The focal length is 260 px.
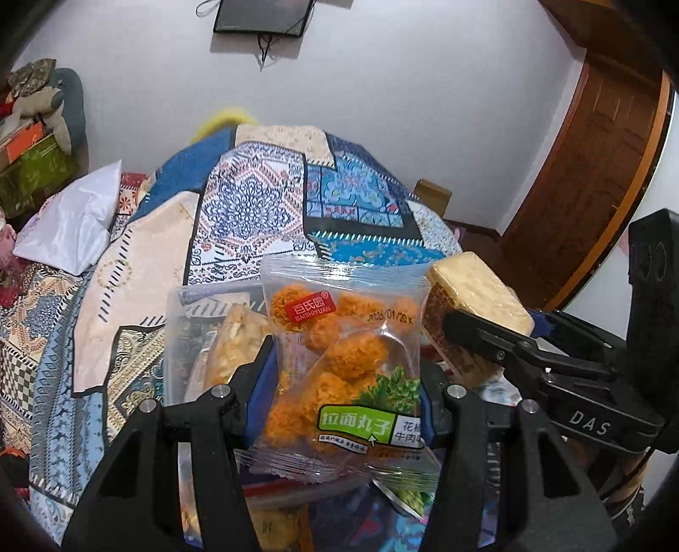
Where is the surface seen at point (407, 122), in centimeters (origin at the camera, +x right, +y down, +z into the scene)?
(36.4, -82.2, 120.9)

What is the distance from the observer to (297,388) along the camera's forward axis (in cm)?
9.7

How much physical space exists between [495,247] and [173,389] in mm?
2296

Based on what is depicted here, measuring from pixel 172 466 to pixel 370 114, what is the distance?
1.42m

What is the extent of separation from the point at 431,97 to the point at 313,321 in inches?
58.28

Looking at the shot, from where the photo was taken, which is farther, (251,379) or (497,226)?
(497,226)

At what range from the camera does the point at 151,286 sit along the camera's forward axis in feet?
0.82

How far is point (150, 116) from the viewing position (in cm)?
84.2

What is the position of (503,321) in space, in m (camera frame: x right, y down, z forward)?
(0.089, 0.026, 0.121)

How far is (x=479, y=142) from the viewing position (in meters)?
1.34

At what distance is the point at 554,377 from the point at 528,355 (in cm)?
2.0

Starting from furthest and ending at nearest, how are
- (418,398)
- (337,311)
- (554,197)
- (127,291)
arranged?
(554,197)
(127,291)
(337,311)
(418,398)

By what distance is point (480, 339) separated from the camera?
109 mm

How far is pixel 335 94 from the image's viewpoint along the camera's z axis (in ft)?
3.40

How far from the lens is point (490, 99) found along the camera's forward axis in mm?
1118

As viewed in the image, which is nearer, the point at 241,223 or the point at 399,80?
the point at 241,223

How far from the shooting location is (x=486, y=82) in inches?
40.75
